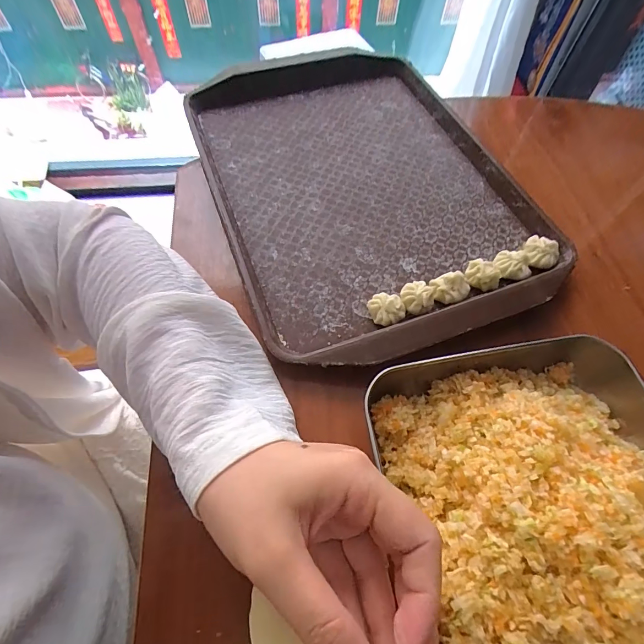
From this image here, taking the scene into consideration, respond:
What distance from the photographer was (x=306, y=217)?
1.228 ft

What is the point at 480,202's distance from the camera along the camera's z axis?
0.398m

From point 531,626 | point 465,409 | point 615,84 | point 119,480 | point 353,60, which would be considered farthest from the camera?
point 615,84

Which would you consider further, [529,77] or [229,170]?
[529,77]

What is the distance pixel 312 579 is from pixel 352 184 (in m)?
0.360

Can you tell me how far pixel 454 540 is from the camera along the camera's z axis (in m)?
0.208

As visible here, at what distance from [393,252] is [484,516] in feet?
0.766

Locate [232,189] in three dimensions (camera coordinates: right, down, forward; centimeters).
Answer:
(-9.6, -14.2, 39.2)

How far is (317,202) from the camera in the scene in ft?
1.269

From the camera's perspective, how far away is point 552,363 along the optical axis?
28.9cm

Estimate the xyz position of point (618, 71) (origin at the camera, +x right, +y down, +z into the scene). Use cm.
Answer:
(77.0, -65.2, 95.3)

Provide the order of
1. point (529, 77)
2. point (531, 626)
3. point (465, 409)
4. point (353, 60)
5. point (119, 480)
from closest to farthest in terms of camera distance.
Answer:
point (531, 626)
point (465, 409)
point (119, 480)
point (353, 60)
point (529, 77)

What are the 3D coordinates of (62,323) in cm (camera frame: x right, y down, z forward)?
(-19.9, 0.1, 28.0)

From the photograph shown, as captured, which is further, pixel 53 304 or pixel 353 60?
pixel 353 60

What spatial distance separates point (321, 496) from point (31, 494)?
0.232 m

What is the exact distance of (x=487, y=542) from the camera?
0.199 metres

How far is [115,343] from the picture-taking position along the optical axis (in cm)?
23.7

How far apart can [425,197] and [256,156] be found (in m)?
0.196

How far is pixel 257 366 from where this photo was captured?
0.908 ft

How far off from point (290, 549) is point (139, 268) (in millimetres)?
206

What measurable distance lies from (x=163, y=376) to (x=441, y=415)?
0.183 meters

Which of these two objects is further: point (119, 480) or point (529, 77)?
point (529, 77)

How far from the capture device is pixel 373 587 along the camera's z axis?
182 mm
